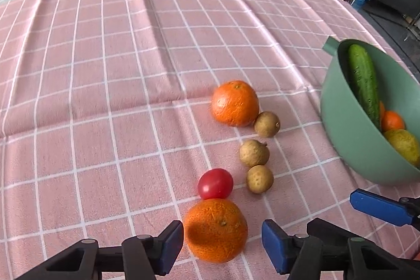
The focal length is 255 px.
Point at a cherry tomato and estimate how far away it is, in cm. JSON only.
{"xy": [215, 182], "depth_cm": 19.4}
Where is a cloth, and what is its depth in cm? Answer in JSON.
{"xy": [85, 74], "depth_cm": 23.3}
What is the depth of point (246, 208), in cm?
21.4
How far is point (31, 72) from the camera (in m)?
0.217
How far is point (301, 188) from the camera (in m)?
0.238
